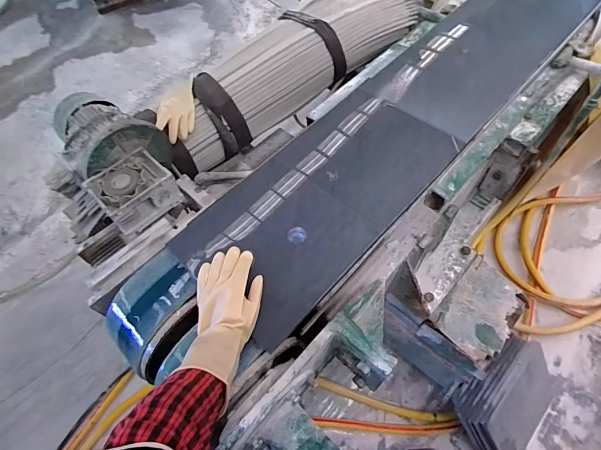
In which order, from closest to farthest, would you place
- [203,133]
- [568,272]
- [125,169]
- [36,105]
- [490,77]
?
[125,169] → [490,77] → [203,133] → [568,272] → [36,105]

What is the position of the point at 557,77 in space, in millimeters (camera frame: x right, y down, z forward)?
(686, -395, 959)

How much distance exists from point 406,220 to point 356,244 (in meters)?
0.263

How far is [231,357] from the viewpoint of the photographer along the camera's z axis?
0.511 metres

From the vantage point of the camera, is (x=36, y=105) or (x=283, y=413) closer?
(x=283, y=413)

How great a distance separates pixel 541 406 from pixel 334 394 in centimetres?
67.8

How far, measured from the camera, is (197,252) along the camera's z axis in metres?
0.692

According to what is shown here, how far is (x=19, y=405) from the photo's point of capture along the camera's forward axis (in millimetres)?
1152

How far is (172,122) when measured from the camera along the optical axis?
0.996 meters

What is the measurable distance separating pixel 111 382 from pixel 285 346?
2.946 ft

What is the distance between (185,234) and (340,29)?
79.3 cm

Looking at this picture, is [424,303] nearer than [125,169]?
No

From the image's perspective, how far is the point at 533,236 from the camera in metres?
1.506

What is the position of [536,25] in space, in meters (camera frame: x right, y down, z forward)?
(0.659, -0.558, 1.004)

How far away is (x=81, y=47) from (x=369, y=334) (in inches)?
93.68

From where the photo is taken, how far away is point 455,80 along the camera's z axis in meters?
0.905

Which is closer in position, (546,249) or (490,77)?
(490,77)

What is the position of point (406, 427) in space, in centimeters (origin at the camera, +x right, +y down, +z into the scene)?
(34.6, 66.3, 117.6)

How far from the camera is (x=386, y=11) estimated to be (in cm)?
111.3

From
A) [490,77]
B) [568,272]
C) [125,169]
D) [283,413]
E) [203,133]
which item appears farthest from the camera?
[568,272]

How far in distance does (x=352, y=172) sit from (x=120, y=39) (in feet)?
7.025

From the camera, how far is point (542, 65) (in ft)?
3.060

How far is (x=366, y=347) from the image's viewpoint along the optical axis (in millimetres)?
631
